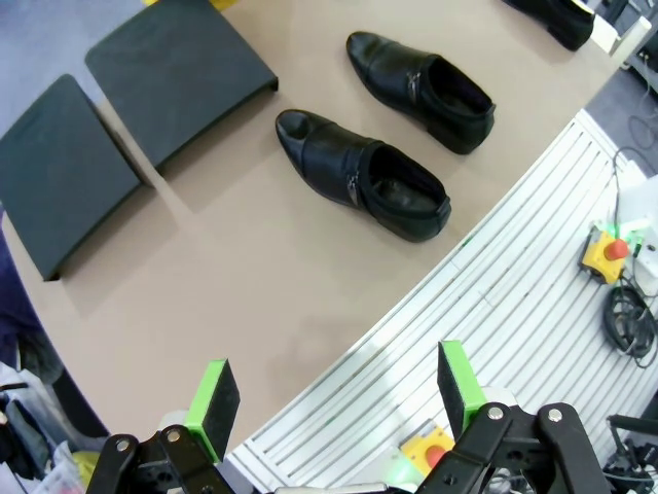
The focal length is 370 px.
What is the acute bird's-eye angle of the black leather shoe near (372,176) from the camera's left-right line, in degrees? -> 37
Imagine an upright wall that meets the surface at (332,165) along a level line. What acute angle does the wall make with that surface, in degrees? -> 43
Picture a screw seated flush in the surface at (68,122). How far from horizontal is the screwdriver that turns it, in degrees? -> 77
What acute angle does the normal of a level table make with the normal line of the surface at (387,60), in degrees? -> 33
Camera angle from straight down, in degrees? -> 11
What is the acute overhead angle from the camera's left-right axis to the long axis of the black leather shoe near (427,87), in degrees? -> 42
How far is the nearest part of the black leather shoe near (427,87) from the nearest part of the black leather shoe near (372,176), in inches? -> 3.4
